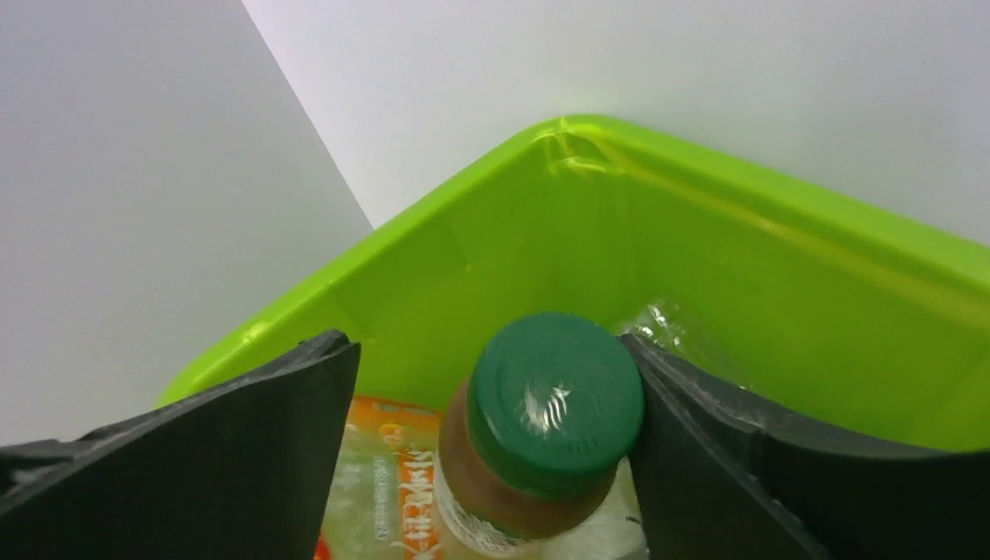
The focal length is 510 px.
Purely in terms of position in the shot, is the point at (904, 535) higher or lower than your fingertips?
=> lower
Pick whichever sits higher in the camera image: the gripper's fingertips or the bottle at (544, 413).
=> the gripper's fingertips
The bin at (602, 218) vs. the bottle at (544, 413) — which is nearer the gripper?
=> the bottle
